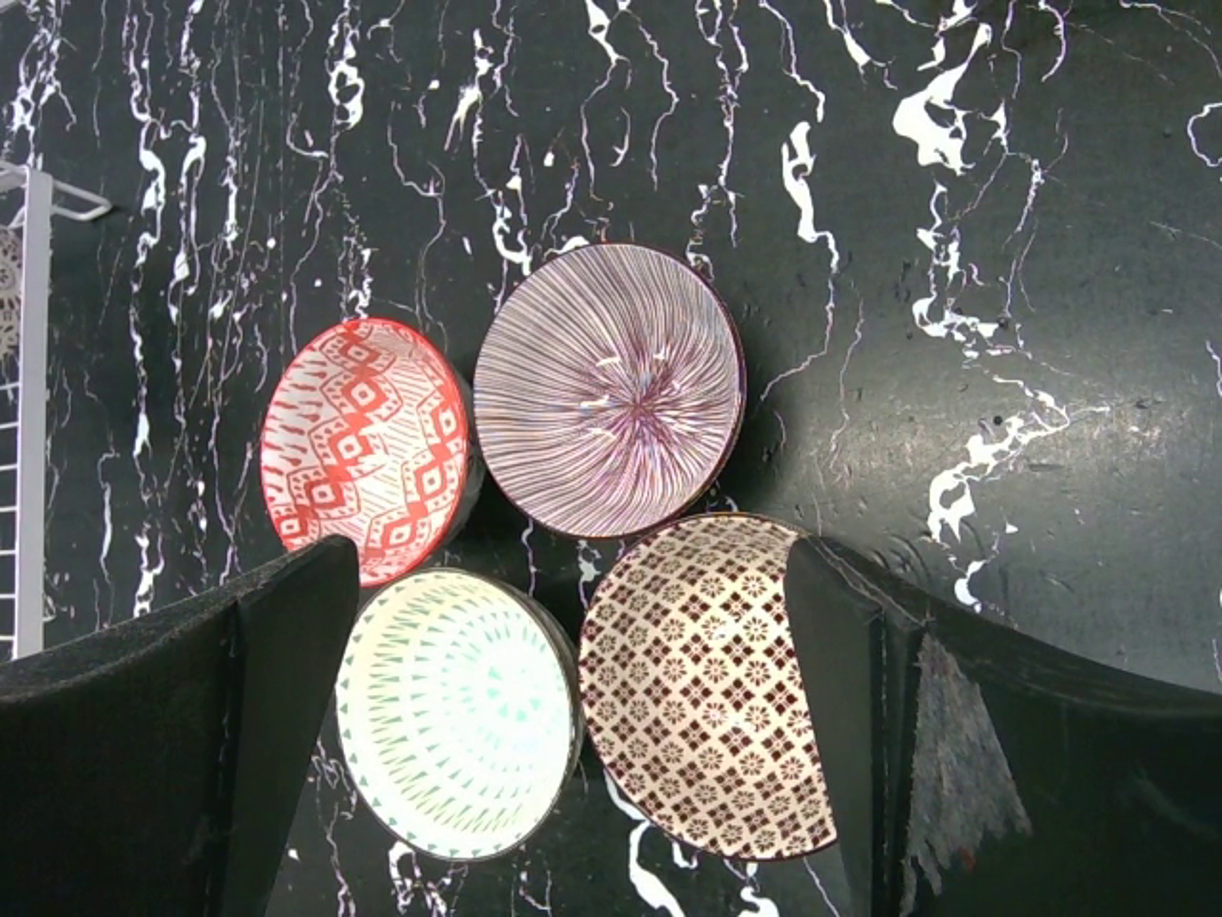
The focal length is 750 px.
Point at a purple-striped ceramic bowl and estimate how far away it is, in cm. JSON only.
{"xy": [608, 373], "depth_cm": 32.8}
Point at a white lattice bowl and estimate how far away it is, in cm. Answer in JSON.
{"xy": [455, 692], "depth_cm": 35.1}
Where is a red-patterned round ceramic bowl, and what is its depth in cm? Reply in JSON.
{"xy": [371, 459], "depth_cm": 38.0}
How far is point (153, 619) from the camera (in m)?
0.095
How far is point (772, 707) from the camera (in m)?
0.294
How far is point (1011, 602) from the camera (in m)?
0.271
